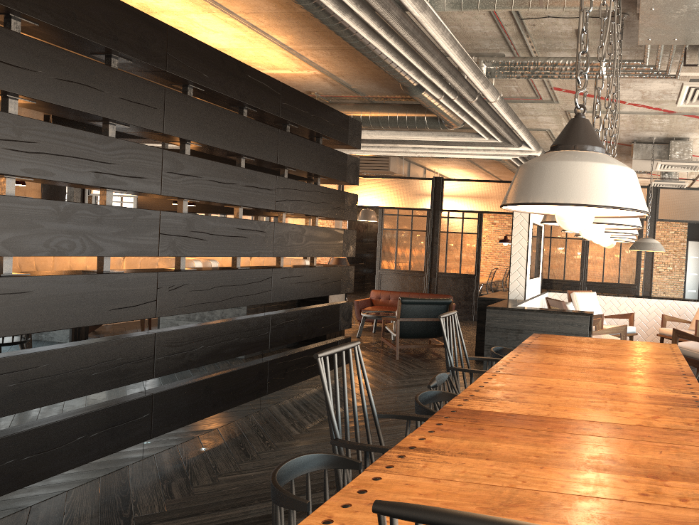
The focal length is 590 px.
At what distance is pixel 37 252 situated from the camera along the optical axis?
358cm

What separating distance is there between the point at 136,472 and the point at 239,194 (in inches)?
78.7

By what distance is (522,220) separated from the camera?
24.2 ft

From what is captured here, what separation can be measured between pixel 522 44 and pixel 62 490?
4154mm

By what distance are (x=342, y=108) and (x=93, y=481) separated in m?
4.40

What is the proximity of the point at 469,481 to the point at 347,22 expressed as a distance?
2.82 metres

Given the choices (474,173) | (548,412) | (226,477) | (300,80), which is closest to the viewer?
(548,412)

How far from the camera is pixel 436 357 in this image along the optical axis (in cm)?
781

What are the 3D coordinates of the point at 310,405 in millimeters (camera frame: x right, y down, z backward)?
(-314, 1259, -5570)

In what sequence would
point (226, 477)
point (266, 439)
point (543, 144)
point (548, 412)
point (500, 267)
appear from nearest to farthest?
point (548, 412) < point (226, 477) < point (266, 439) < point (543, 144) < point (500, 267)

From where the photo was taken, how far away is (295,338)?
18.8 feet

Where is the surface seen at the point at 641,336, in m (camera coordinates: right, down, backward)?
(4.60, 1.22, -8.73)

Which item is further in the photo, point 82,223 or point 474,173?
point 474,173

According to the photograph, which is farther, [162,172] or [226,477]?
[162,172]

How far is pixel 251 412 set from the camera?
532 cm

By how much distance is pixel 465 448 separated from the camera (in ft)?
6.36

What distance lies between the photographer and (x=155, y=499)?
3.69 meters

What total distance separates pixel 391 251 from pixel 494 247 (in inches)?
156

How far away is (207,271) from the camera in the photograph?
15.3ft

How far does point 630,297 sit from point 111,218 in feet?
24.8

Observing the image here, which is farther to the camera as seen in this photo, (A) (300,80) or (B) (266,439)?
(A) (300,80)

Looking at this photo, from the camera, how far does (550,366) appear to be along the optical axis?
327cm

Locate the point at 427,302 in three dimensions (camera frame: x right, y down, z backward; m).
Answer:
(0.99, 0.52, -7.69)
